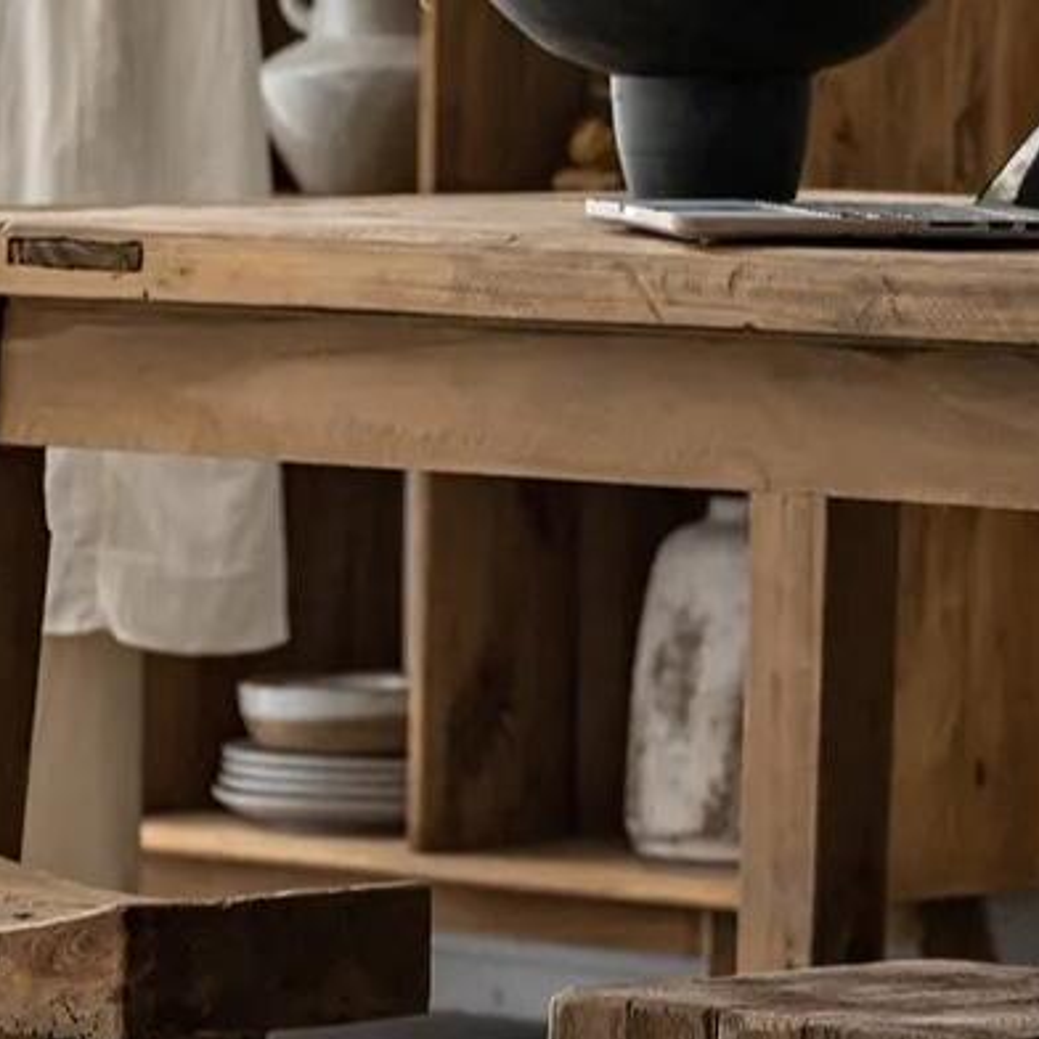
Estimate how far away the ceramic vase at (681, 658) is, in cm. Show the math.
Opposite edges: (710, 500), (692, 861)
Physical size ≈ 33.3 cm
Size in the image = √((710 - 692)² + (861 - 500)²) = 361 px
Focal length ≈ 7080 px
Distance = focal length × physical size / size in the image = 7080 × 33.3 / 361 = 653.1 cm
